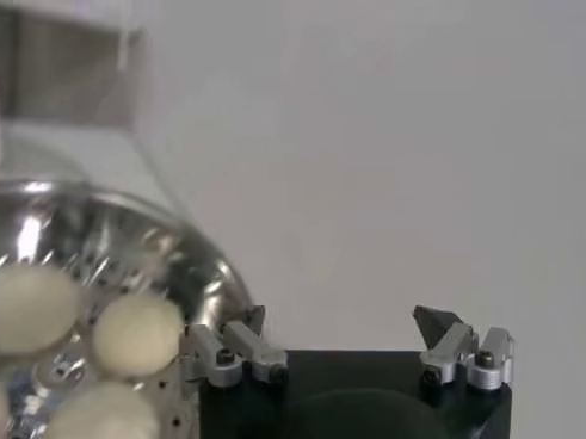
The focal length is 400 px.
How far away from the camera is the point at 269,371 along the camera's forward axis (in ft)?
0.475

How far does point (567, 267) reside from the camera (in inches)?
12.13

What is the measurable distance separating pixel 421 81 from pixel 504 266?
197mm

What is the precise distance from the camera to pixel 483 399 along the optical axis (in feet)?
0.447

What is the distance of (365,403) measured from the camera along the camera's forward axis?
5.20 inches

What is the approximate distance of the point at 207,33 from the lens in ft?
2.278

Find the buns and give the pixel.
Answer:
(137, 334)

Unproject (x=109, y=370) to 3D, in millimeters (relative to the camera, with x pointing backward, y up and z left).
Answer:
(-317, -118, 143)

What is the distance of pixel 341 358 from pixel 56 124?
0.678 meters

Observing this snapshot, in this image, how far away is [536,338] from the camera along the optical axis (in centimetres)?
33.5

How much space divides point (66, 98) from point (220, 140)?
0.275 m

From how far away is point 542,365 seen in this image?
1.094 feet

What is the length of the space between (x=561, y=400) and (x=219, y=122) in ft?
2.018

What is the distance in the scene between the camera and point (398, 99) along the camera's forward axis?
41.4 cm

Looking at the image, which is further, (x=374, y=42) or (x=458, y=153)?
(x=374, y=42)

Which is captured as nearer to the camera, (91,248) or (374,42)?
(91,248)

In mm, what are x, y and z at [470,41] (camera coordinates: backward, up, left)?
(-345, 160, -160)

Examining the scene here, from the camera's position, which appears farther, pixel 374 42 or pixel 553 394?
pixel 374 42
